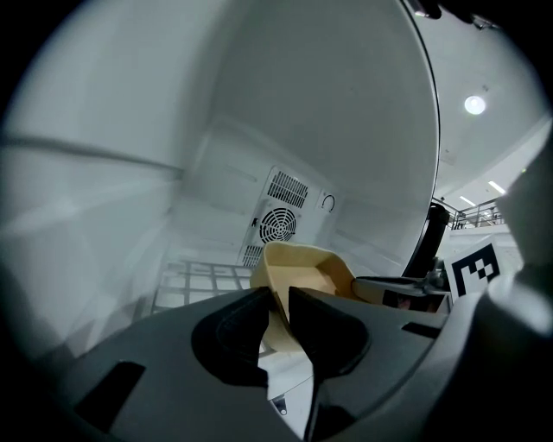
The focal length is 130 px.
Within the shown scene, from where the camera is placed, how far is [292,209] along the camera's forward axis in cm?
25.9

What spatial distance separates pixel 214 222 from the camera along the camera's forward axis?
0.19 meters

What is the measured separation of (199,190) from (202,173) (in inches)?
0.93

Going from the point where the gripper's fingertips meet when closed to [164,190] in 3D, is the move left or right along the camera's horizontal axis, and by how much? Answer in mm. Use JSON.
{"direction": "left", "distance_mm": 99}

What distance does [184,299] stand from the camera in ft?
0.37

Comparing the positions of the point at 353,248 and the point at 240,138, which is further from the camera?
the point at 353,248

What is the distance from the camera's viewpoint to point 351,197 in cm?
31.3

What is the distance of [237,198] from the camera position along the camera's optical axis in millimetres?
200

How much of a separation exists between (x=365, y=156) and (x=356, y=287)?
175mm

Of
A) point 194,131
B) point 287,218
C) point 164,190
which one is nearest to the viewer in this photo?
point 164,190

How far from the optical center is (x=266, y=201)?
0.745ft

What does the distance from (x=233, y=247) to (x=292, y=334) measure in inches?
6.79

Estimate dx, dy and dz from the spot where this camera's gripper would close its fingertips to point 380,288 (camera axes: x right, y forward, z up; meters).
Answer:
(0.119, 0.019, -0.029)

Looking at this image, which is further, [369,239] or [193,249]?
[369,239]

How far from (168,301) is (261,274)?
107 mm

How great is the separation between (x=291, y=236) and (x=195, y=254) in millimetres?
187

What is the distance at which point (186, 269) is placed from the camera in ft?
0.53

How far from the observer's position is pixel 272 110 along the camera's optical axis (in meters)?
0.11

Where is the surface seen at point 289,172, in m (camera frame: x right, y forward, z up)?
(0.018, 0.230, 0.095)

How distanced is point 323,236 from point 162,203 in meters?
0.34

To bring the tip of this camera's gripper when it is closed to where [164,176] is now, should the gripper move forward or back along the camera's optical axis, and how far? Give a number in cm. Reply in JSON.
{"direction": "back", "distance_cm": 3.8}

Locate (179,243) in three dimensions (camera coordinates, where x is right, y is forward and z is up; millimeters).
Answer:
(-154, 170, -32)

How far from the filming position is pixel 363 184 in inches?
8.28

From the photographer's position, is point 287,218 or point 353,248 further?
point 353,248

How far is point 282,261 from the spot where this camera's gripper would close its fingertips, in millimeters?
46

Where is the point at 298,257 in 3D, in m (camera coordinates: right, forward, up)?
(0.025, 0.163, -0.044)

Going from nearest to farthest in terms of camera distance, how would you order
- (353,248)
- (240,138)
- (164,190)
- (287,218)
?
(164,190), (240,138), (287,218), (353,248)
